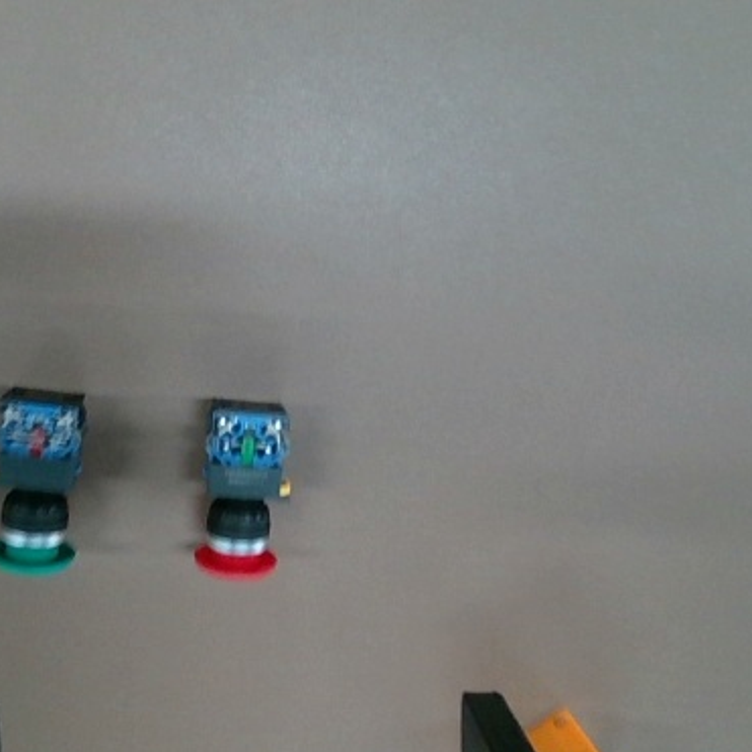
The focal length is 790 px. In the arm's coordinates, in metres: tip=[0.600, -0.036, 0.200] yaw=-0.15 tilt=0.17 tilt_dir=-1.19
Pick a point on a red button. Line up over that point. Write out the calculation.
Red button: at (238, 491)
Spot straight below the gripper: (216, 449)
Error right in the picture ≈ 0.010 m
Error up in the picture ≈ -0.020 m
Picture right, in the arm's axes = (cos(yaw), sin(yaw)) = (cos(-0.15), sin(-0.15)) = (0.989, -0.149)
Picture up, in the arm's axes = (-sin(yaw), cos(yaw)) = (0.149, 0.989)
Move = error right * picture right + error up * picture up = 0.010 * (0.989, -0.149) + (-0.020) * (0.149, 0.989) = (0.007, -0.021) m
Goal = tip + move = (0.600, -0.036) + (0.007, -0.021) = (0.607, -0.057) m
Distance to move = sqrt(0.007^2 + (-0.021)^2) = 0.022 m
Lined up to begin with (within 0.02 m)? 0.022 >= 0.02, so no
